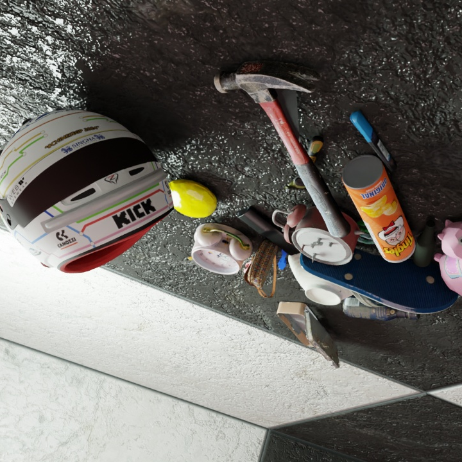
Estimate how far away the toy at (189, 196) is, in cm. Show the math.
Edge pixels: (171, 198), (216, 198)
Real span across the view ≈ 8.0 cm
Span in pixels = 216 - 171 = 45 px
Focal length ≈ 590 px
Distance from the camera = focal length · real span / span in pixels = 590 · 8.0 / 45 = 104.9 cm
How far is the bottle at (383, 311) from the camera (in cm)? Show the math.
Edge pixels: (344, 299), (415, 319)
Real span across the view ≈ 15.6 cm
Span in pixels = √((415 - 344)² + (319 - 299)²) = 74 px
Distance from the camera = focal length · real span / span in pixels = 590 · 15.6 / 74 = 124.4 cm
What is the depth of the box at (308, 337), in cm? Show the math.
Edge pixels: (282, 301), (338, 367)
Real span across the view ≈ 21.5 cm
Span in pixels = √((338 - 282)² + (367 - 301)²) = 87 px
Distance from the camera = focal length · real span / span in pixels = 590 · 21.5 / 87 = 145.8 cm
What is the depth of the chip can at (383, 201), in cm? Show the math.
Edge pixels: (355, 157), (406, 260)
Real span across the view ≈ 17.9 cm
Span in pixels = √((406 - 355)² + (260 - 157)²) = 115 px
Distance from the camera = focal length · real span / span in pixels = 590 · 17.9 / 115 = 91.8 cm
